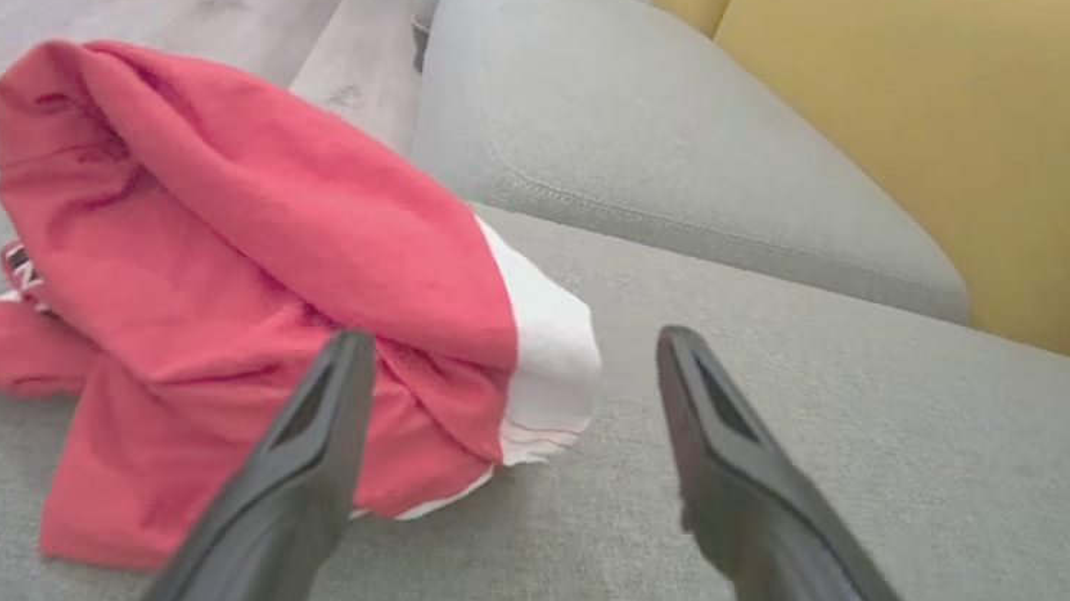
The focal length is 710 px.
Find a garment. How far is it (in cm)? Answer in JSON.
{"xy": [224, 298], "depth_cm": 18.9}
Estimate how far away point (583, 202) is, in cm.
60.8
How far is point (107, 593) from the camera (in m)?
0.181
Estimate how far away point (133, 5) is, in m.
1.592
